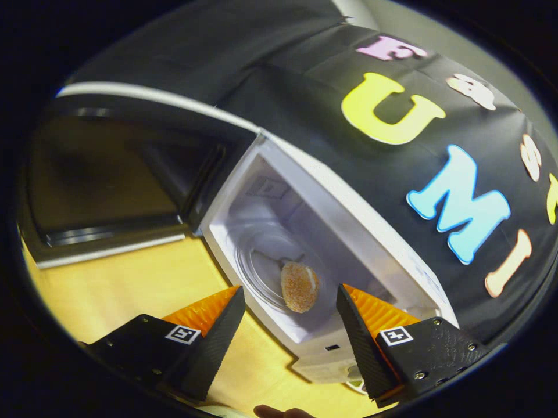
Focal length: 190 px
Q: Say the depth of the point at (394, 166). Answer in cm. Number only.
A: 46.5
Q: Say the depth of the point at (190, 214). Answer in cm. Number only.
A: 30.8
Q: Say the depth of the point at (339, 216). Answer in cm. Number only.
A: 16.3
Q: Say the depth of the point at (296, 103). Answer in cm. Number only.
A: 58.7
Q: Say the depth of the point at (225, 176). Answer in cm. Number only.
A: 26.8
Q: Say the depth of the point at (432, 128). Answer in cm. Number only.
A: 38.6
